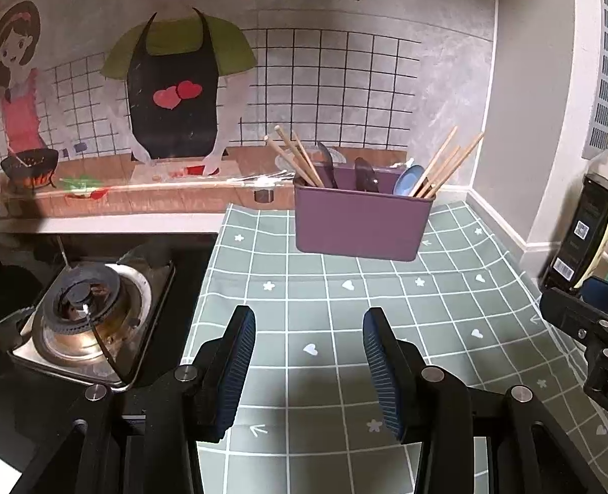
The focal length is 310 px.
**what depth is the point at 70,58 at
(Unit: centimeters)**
About 35.8 centimetres

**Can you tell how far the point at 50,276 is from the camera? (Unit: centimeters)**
About 36.4 centimetres

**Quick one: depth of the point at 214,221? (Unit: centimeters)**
About 51.1 centimetres

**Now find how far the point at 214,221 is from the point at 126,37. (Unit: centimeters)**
About 35.9 centimetres

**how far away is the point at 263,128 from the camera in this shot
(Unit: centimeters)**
About 47.0 centimetres

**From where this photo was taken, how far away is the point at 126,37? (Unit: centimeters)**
About 35.8 centimetres

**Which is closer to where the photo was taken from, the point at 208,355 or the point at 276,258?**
The point at 208,355

